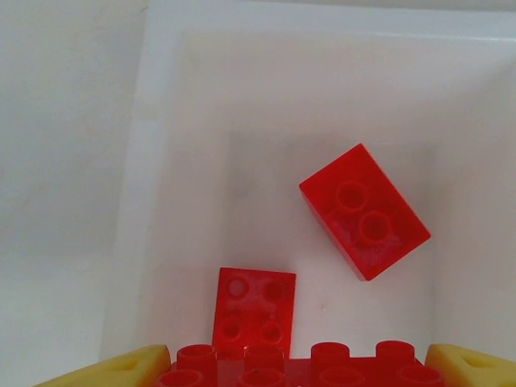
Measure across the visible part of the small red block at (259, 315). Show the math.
Physical size ≈ 3.2 cm
Edges: (214, 312), (292, 318)
Apparent size = √((292 − 214)² + (318 − 312)²) = 78 px
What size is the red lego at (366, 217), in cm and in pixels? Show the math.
Physical size ≈ 4.7 cm
Edges: (328, 165), (398, 259)
Apparent size = √((398 − 328)² + (259 − 165)²) = 117 px
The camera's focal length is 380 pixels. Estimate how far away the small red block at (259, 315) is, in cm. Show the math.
Depth = focal length × physical size / apparent size = 380 × 3.2 / 78 = 15.6 cm
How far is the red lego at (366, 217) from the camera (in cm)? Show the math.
Depth = focal length × physical size / apparent size = 380 × 4.7 / 117 = 15.3 cm
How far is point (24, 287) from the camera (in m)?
0.17
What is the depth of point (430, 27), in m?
0.12
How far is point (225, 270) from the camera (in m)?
0.15
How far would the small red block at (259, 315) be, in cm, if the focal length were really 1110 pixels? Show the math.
Depth = focal length × physical size / apparent size = 1110 × 3.2 / 78 = 45.5 cm
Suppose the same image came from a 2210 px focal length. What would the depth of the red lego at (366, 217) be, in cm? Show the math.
Depth = focal length × physical size / apparent size = 2210 × 4.7 / 117 = 88.8 cm
